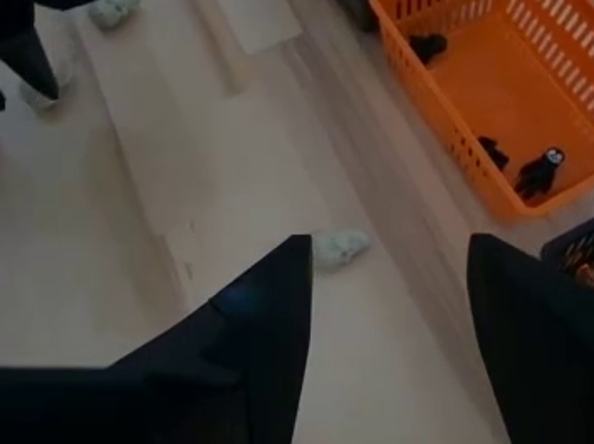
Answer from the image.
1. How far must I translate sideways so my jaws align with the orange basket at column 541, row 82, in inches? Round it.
It comes to 5 in to the right.
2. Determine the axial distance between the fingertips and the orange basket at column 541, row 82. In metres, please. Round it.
The orange basket at column 541, row 82 is 0.25 m ahead.
